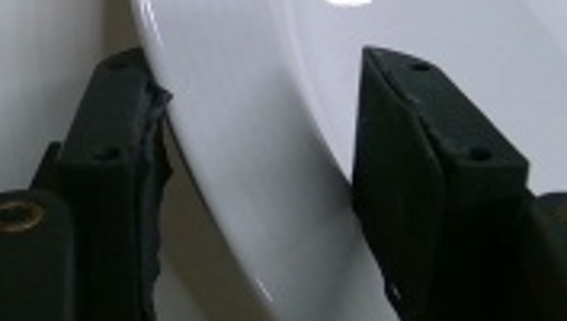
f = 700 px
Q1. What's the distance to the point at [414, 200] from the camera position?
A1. 0.081 m.

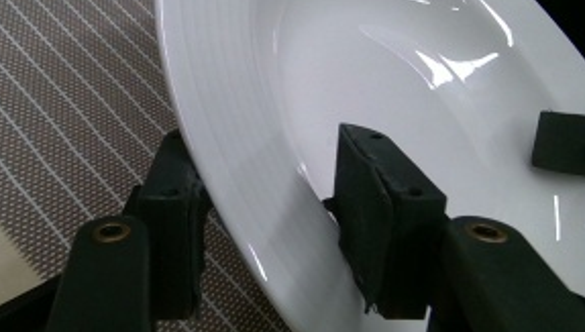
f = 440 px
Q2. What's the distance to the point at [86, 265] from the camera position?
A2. 0.060 m.

